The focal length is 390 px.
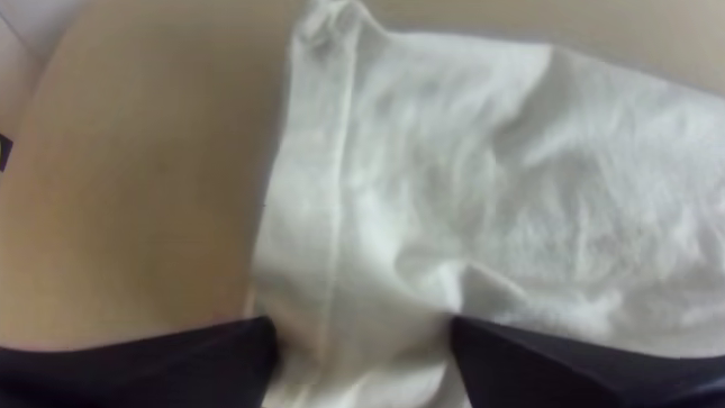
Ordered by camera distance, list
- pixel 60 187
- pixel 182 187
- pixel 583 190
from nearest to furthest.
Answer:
pixel 583 190 < pixel 182 187 < pixel 60 187

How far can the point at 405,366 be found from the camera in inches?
4.05

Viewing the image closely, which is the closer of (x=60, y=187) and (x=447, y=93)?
(x=447, y=93)

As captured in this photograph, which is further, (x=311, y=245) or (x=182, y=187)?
(x=182, y=187)

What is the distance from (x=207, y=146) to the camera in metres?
0.15

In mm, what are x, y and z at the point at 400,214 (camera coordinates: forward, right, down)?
(117, 11, 3)

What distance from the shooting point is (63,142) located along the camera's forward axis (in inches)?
7.22

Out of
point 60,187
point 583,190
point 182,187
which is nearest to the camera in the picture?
point 583,190

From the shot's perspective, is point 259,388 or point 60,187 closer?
point 259,388

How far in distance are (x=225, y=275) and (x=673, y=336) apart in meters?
0.16

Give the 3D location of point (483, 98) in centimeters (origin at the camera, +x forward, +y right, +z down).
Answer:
(12.2, 4.0, -3.6)

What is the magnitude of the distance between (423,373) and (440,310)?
1.9 cm

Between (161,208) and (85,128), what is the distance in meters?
0.09

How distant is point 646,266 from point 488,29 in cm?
11.5

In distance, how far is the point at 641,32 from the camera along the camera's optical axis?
0.459ft

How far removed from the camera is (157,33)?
0.20 m

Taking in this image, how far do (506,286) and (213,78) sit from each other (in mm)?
155

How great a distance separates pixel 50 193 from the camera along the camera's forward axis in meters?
0.17

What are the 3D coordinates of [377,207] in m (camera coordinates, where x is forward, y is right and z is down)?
(0.117, 0.004, 0.001)

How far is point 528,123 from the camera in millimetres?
117

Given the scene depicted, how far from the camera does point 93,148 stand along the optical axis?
0.17 metres

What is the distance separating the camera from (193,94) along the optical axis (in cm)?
16.8

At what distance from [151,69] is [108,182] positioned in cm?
6.8
